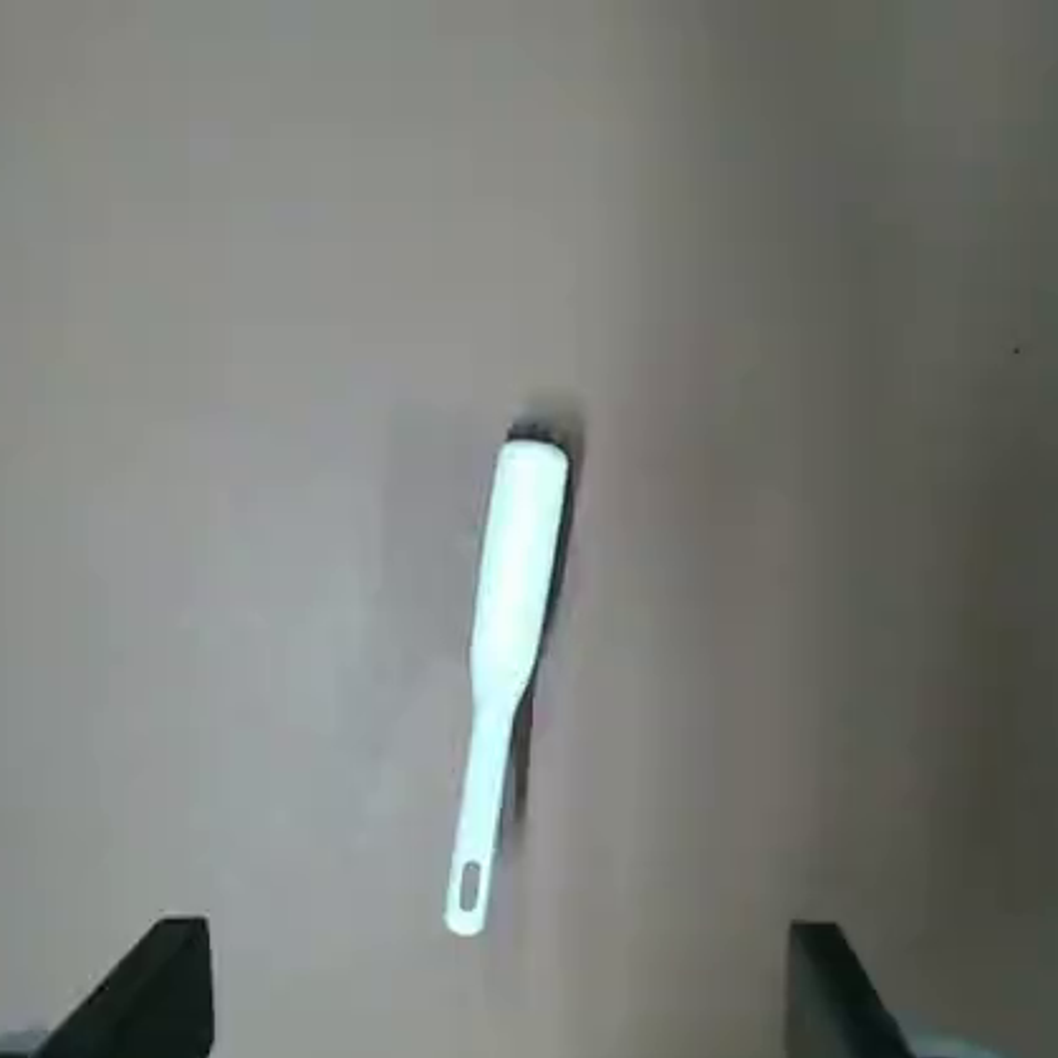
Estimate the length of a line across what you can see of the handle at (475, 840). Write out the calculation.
Actual size ~ 12.9 cm
Edges: (461, 935), (497, 706)
Size in the image = sqrt((497 - 461)**2 + (935 - 706)**2) = 232 px
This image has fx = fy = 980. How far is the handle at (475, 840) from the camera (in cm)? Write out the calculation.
Depth = focal length * actual size / size in the image = 980 * 12.9 / 232 = 54.5 cm
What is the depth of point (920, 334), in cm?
57.4
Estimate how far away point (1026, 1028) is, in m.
0.655
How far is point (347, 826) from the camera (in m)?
0.623
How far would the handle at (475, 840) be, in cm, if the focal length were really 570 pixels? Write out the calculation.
Depth = focal length * actual size / size in the image = 570 * 12.9 / 232 = 31.7 cm
